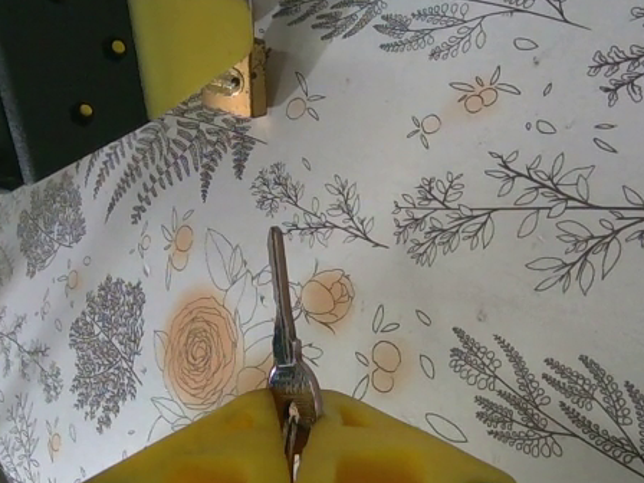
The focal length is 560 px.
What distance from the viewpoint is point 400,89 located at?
164 mm

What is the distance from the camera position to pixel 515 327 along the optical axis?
0.134 meters

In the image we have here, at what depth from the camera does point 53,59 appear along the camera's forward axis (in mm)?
124

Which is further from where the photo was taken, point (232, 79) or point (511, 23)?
point (232, 79)

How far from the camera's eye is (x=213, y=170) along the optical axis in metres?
0.210

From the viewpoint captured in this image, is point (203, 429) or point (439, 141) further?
point (439, 141)

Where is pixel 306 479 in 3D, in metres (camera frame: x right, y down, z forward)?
(-0.002, 0.028, 0.066)

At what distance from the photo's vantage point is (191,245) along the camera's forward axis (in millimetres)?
210

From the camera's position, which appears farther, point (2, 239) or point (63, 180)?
point (2, 239)

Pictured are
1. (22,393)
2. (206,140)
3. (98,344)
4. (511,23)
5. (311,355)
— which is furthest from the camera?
(22,393)

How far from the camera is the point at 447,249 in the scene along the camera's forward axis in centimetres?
14.7

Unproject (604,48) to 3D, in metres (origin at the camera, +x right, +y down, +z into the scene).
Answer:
(0.065, -0.045, 0.131)

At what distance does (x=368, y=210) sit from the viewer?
0.164m

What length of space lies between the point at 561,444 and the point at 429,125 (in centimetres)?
8.4

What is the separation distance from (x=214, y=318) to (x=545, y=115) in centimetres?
12.2

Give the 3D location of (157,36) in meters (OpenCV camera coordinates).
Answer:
(-0.044, -0.054, 0.143)

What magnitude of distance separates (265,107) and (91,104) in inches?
2.96

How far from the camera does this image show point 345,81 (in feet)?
0.582

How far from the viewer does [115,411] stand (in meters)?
0.221

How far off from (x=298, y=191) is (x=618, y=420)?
10.6 cm

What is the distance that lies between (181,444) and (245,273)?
4.62 inches

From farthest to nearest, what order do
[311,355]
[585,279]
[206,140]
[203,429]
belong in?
[206,140]
[311,355]
[585,279]
[203,429]
